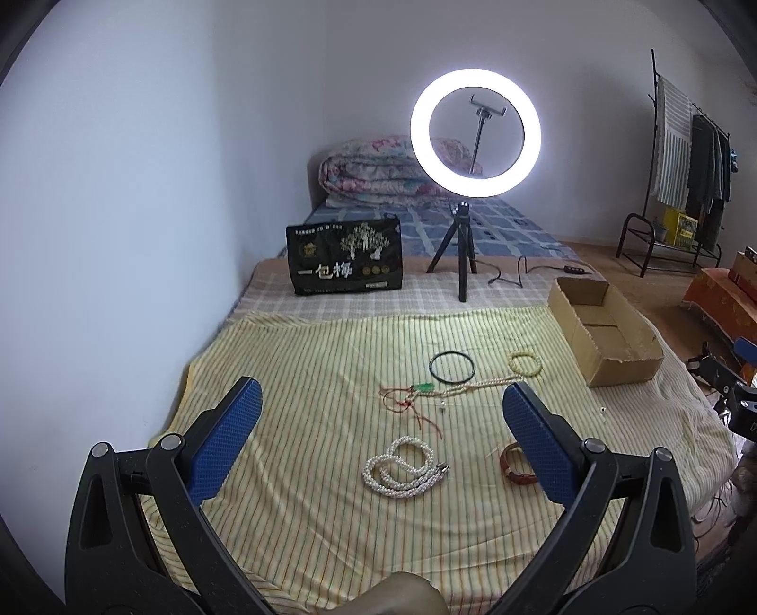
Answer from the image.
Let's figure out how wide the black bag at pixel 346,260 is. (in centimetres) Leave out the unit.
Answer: 14.7
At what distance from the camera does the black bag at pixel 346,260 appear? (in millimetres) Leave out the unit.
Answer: 592
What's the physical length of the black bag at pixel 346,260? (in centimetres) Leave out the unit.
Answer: 23.7
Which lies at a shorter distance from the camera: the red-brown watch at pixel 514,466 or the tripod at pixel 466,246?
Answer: red-brown watch
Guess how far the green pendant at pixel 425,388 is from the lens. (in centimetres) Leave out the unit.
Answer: 39.3
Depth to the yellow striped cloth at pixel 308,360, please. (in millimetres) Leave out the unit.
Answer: 435
